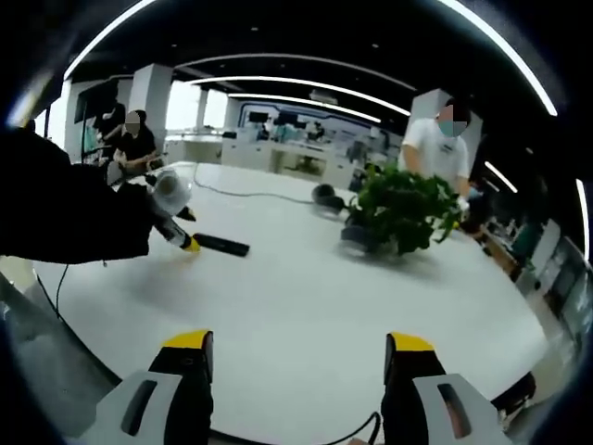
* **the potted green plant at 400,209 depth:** 483mm.
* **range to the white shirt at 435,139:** 907mm.
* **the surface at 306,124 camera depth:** 4553mm.
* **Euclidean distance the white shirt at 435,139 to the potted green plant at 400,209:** 933mm.
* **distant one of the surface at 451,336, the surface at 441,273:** The surface at 441,273.
